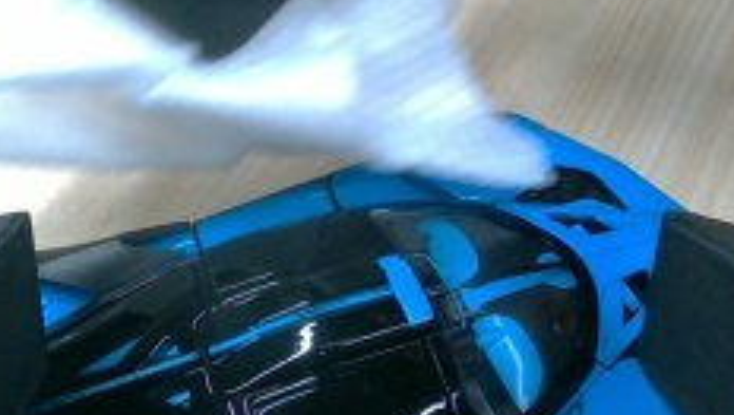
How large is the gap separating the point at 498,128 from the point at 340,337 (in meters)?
0.045

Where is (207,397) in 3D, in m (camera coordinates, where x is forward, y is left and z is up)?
(0.092, 0.022, -0.026)

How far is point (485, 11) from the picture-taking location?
188 mm

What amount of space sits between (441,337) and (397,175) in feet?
0.114

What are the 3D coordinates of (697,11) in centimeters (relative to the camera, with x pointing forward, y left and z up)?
(19.3, -8.6, 5.2)

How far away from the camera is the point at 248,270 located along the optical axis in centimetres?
10.5

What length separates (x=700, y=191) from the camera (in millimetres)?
158

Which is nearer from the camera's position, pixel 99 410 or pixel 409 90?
pixel 99 410

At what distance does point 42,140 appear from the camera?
0.342ft

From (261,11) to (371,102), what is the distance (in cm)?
2.4

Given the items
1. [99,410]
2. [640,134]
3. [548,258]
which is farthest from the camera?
[640,134]

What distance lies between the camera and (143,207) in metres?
0.145

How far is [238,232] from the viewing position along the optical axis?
0.370 ft

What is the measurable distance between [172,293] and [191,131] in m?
0.028

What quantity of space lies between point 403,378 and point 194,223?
0.045m

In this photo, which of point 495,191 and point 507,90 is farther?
point 507,90

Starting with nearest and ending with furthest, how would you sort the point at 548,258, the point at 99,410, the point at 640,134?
1. the point at 99,410
2. the point at 548,258
3. the point at 640,134

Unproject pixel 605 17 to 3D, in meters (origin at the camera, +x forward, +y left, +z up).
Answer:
(0.190, -0.062, 0.050)

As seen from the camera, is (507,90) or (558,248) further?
(507,90)

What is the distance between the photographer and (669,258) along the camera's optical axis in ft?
0.290

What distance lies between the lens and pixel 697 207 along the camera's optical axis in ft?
0.510

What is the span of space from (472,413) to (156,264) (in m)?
0.052

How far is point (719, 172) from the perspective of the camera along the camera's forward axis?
16.1 cm
